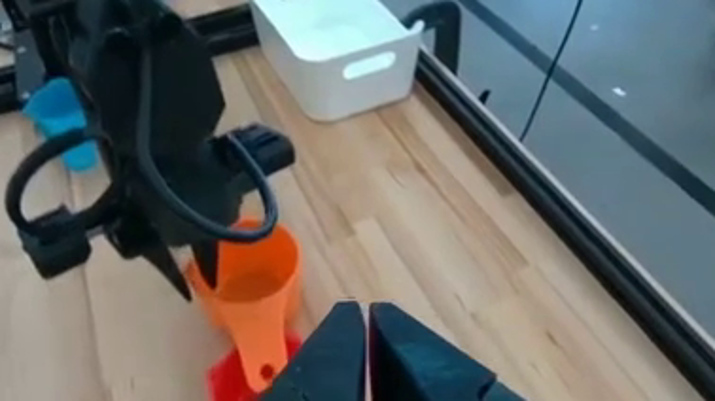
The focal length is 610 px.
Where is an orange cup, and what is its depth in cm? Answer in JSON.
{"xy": [256, 313], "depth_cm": 42.6}
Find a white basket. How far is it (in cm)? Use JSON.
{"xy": [358, 80], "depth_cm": 62.3}
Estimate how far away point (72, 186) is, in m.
0.610
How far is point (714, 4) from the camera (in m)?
2.327
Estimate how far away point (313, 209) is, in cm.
56.6
